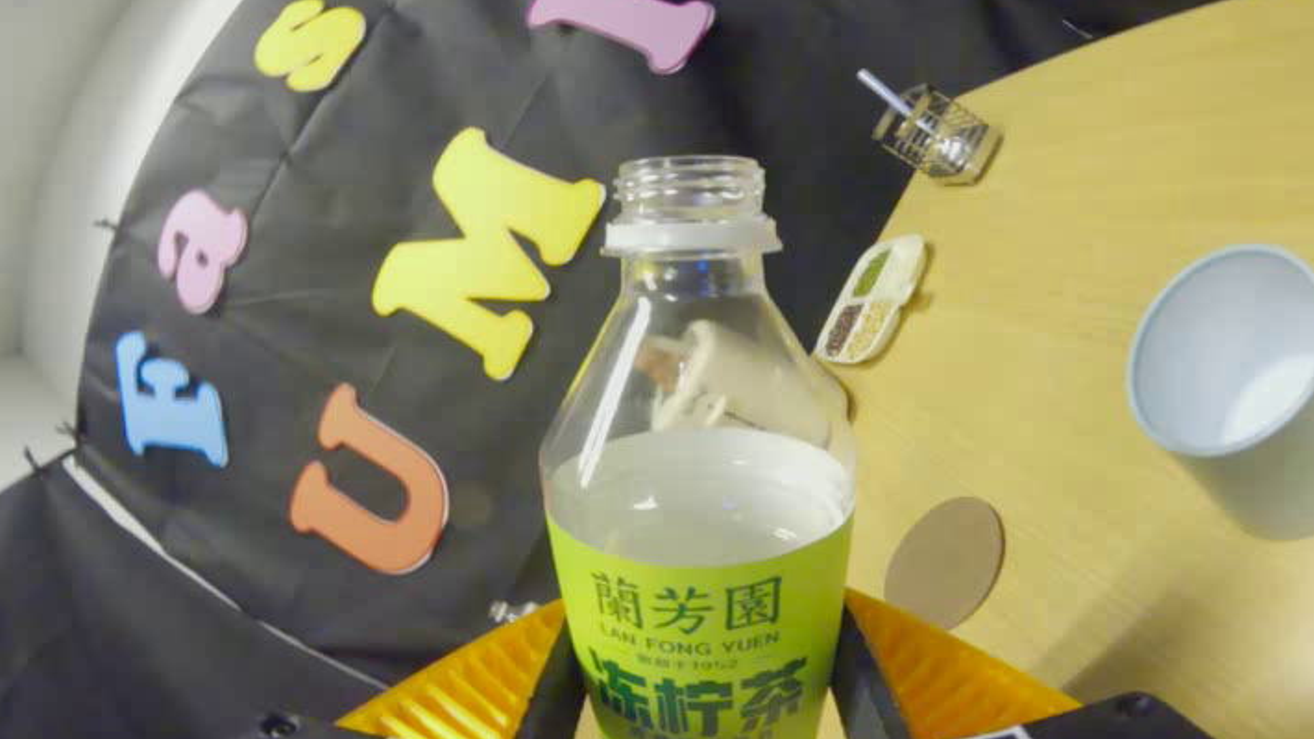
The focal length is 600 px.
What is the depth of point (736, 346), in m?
0.10
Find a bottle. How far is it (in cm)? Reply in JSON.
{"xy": [697, 455], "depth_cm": 9.5}
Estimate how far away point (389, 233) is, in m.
0.80
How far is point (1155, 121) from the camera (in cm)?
28.2
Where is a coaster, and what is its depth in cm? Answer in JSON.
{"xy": [952, 553], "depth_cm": 29.9}
